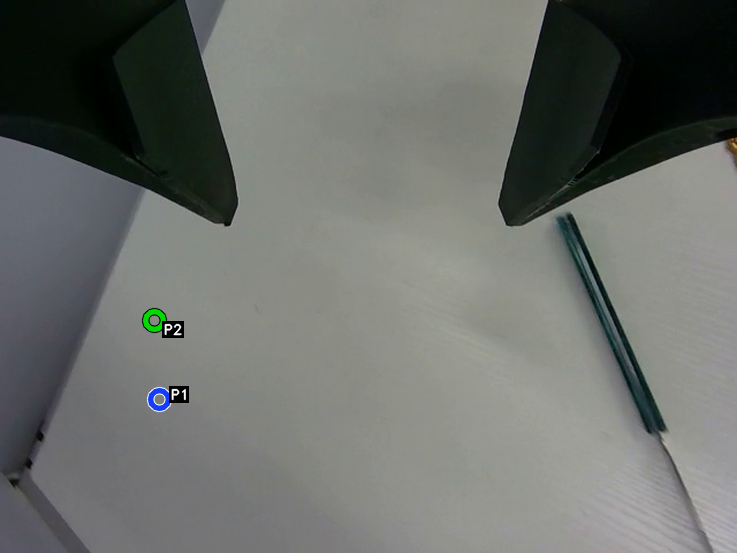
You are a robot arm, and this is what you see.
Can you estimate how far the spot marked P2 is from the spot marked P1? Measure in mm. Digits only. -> 65
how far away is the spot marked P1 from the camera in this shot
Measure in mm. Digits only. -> 359
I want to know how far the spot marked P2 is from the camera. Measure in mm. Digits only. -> 378
